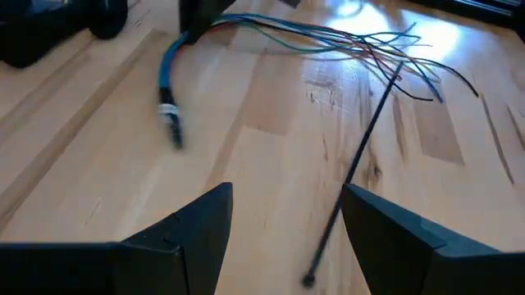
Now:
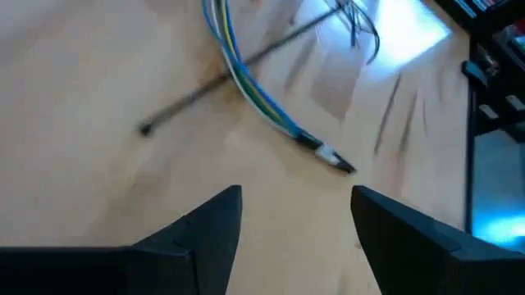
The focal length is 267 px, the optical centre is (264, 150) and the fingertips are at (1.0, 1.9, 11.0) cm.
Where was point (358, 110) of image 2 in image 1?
[470, 147]
